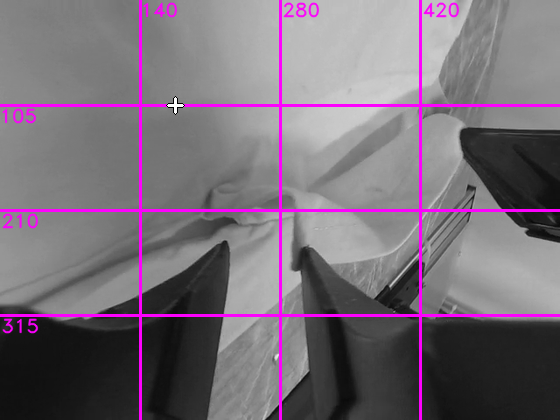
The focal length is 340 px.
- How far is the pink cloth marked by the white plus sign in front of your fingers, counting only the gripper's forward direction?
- Approx. 4.4cm.
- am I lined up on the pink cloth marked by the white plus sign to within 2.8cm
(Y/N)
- N
